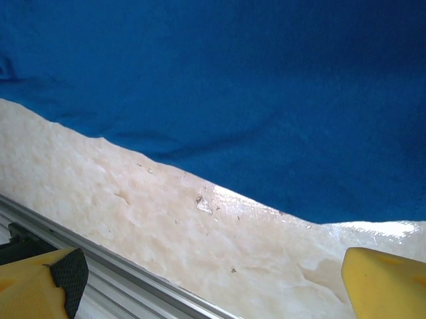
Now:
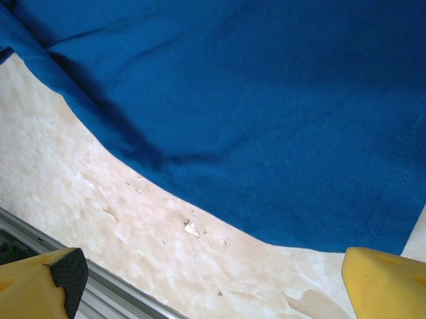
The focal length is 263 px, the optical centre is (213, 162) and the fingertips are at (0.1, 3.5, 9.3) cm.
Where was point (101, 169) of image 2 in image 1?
[112, 153]
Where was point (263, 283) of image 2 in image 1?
[277, 256]
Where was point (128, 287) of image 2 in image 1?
[139, 272]
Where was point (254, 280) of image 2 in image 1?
[268, 254]
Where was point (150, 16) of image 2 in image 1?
out of view
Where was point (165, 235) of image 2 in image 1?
[177, 215]
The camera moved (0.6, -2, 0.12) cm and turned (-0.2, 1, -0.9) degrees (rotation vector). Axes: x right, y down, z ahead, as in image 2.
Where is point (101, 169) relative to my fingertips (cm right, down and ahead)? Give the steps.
Match in image 1: (112, 153)
Lens distortion: small
Corrected for the turn = (112, 153) rotated by (0.2, -1, 0.9) degrees = (107, 150)
Parallax in y = 150 - 169 = -19 px
Pixels from centre = 150 - 162 = -12 px
Depth = (focal length · move down - pixels from centre · move ahead) / parallax = (263 · (-2) - (-12) · 0.12) / (-19) = (-526 - (-1.44)) / (-19) = -524.56 / (-19) = 27.6 cm
Right of the camera = (x - centre x) · depth / focal length = (101 - 213) · 27.6 / 263 = -11.8 cm
Down from the camera = (y - centre y) · depth / focal length = (169 - 162) · 27.6 / 263 = 0.7 cm
From the fingertips = (right, down, depth) - fingertips = (-11.8, 0.7, 27.6) - (0.1, 3.5, 9.3) = (-11.9, -2.8, 18.3) cm
Between the fingers? no
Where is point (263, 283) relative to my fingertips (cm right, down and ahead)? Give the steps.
Match in image 1: (277, 256)
Lens distortion: small
Corrected for the turn = (277, 256) rotated by (0.2, -1, 0.9) degrees = (271, 256)
Parallax in y = 256 - 283 = -27 px
Pixels from centre = 256 - 162 = 94 px
Depth = (focal length · move down - pixels from centre · move ahead) / parallax = (263 · (-2) - 94 · 0.12) / (-27) = (-526 - 11.28) / (-27) = -537.28 / (-27) = 19.9 cm
Right of the camera = (x - centre x) · depth / focal length = (263 - 213) · 19.9 / 263 = 3.8 cm
Down from the camera = (y - centre y) · depth / focal length = (283 - 162) · 19.9 / 263 = 9.2 cm
From the fingertips = (right, down, depth) - fingertips = (3.8, 9.2, 19.9) - (0.1, 3.5, 9.3) = (3.7, 5.7, 10.6) cm
Between the fingers? no
